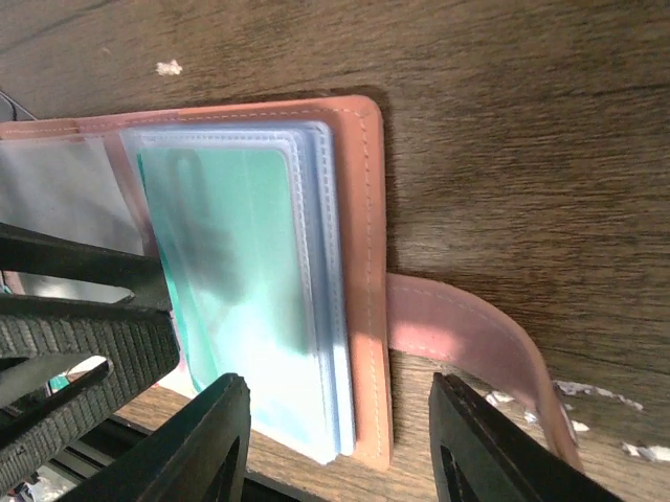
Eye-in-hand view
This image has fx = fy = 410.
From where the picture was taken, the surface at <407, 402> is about 11 centimeters away.
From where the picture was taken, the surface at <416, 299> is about 10 centimeters away.
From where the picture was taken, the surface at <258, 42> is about 9 centimeters away.
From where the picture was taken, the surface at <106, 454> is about 26 centimeters away.
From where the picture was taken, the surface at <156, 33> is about 11 centimeters away.
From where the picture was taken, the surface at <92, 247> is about 12 centimeters away.
